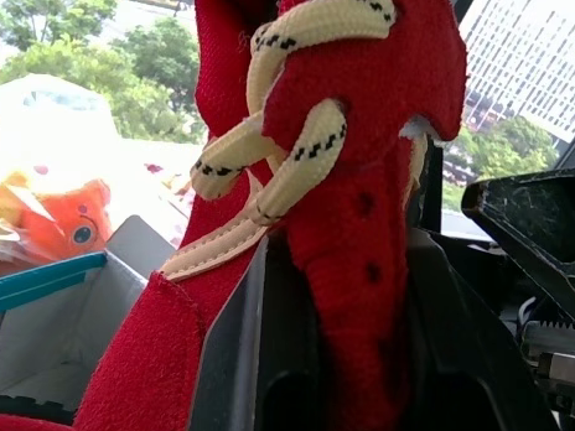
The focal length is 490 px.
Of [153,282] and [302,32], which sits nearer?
[302,32]

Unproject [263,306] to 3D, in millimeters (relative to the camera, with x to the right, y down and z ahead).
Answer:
(-3, 12, 63)

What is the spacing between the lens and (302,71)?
6.4cm

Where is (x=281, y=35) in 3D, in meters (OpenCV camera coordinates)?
(-0.001, -0.024, 0.064)

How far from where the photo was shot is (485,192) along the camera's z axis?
0.090m

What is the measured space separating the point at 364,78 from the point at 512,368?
0.042 metres

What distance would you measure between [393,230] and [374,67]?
2.3 cm

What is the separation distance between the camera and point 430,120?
0.073 metres

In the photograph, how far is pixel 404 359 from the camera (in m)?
0.067

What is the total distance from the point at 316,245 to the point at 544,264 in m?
0.045

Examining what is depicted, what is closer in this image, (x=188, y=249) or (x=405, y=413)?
(x=405, y=413)

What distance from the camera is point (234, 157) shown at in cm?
7.2

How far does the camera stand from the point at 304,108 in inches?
2.53

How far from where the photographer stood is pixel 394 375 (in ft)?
0.215

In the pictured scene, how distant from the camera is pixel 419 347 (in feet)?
0.203

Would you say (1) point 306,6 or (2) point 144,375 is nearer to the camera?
(1) point 306,6

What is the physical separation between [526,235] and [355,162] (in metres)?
0.041

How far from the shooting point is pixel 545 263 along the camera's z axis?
8.5cm

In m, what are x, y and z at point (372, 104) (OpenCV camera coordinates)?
(0.011, -0.015, 0.066)

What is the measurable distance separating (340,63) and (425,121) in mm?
17
